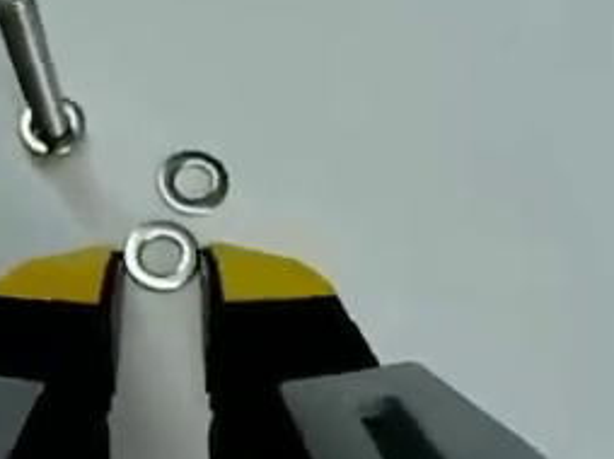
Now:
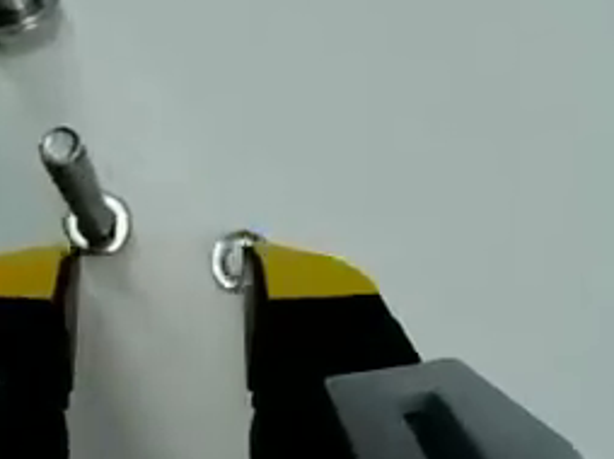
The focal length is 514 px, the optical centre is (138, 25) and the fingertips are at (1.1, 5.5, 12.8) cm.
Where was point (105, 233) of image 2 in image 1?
[60, 132]
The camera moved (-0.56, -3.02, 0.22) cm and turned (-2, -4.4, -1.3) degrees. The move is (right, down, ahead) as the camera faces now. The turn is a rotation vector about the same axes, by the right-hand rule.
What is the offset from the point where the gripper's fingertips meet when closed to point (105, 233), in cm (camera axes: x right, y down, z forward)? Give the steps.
In image 1: (60, 132)
Lens distortion: too large to triangulate
Depth by eye ≈ 13.6 cm
Right of the camera ≈ -0.9 cm
Down from the camera ≈ 5.8 cm
Offset = (right, down, depth) - fingertips = (-0.9, 5.8, 13.6) - (1.1, 5.5, 12.8) = (-2.0, 0.3, 0.8) cm
Would closing now pinch that exact spot? maybe
